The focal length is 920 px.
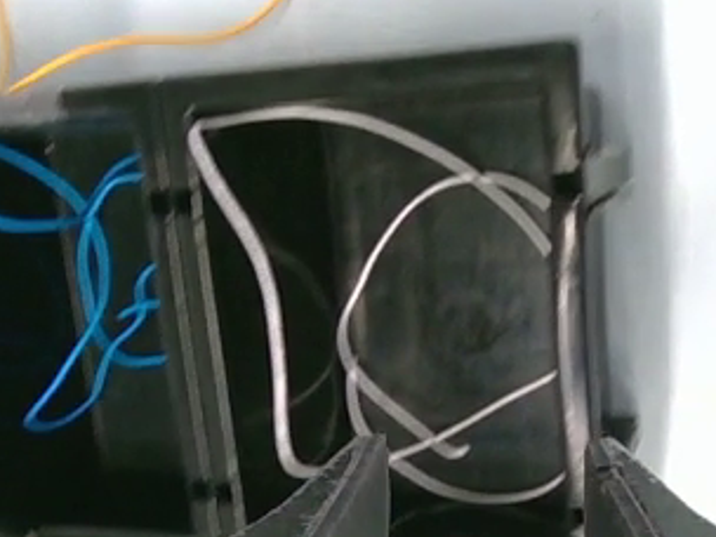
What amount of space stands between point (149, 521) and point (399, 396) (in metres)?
0.110

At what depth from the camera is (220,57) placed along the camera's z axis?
0.355 metres

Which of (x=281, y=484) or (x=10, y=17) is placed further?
(x=10, y=17)

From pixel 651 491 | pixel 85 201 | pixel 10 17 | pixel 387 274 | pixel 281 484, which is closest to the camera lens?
pixel 651 491

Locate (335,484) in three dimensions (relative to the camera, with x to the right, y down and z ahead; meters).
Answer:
(-0.003, 0.027, 0.117)

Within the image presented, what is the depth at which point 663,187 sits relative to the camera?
11.51 inches

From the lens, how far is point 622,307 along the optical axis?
0.997 ft

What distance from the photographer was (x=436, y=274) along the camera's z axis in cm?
32.7

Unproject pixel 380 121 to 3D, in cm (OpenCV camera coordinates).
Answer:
(0.9, -5.0, 32.4)

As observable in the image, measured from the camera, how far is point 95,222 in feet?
1.246

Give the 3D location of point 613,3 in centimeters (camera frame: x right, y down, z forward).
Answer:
(8.1, -8.4, 29.1)

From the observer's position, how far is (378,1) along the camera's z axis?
325mm

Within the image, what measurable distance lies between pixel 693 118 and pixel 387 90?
106mm

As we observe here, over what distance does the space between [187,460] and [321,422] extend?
0.181 ft

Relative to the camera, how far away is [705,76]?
282mm

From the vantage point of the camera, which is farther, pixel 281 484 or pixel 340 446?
pixel 340 446

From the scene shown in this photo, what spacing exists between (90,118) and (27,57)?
12.4 cm

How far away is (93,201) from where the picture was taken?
0.372 meters

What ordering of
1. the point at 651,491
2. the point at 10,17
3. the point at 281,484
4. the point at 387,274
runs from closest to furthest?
the point at 651,491 < the point at 281,484 < the point at 387,274 < the point at 10,17

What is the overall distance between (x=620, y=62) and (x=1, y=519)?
10.98 inches

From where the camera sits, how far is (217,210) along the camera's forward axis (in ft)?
0.917

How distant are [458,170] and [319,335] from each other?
7.6 centimetres

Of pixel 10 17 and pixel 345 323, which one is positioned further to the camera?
pixel 10 17
